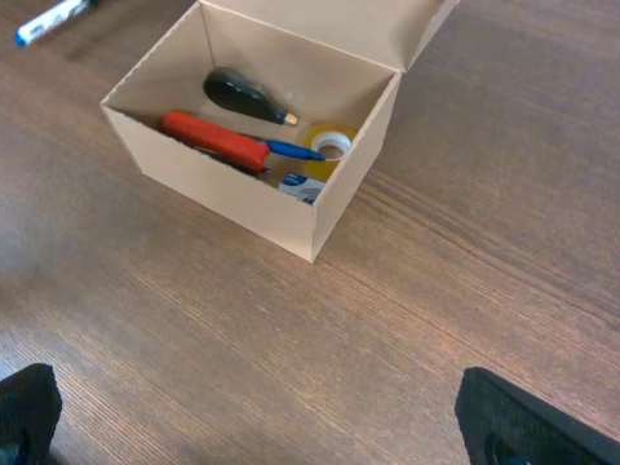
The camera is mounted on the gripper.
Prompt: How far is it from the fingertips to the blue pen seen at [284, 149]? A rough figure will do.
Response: Estimated at 31 cm.

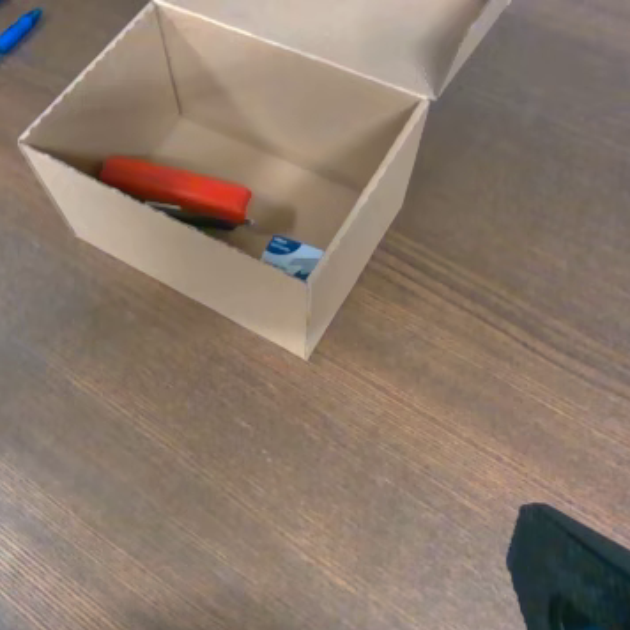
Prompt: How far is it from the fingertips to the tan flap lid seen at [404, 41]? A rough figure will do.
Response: Estimated at 33 cm.

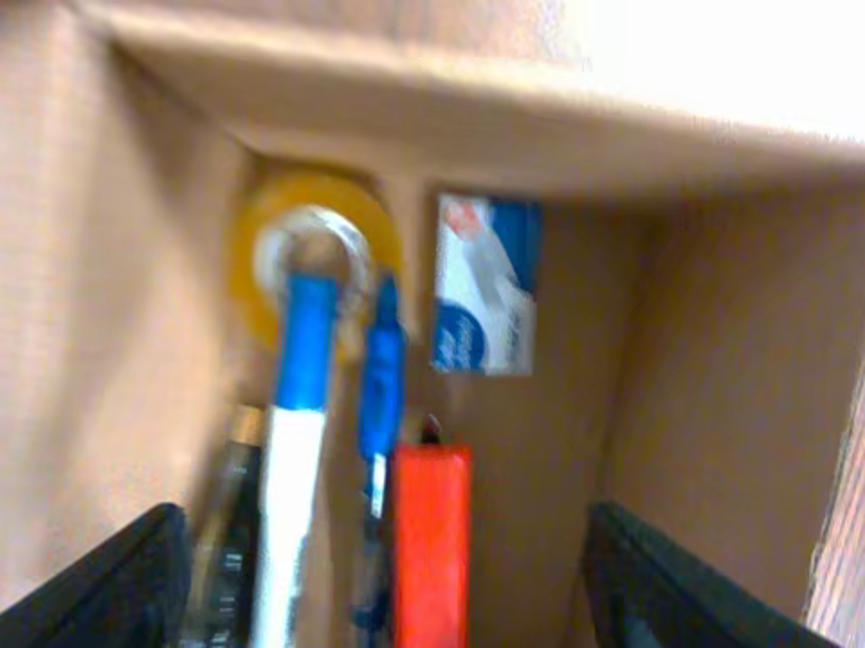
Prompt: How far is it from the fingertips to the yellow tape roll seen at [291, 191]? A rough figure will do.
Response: Estimated at 11 cm.

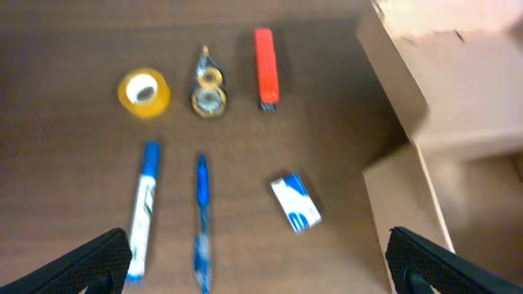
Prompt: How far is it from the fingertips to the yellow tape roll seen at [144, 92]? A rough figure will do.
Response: Estimated at 28 cm.

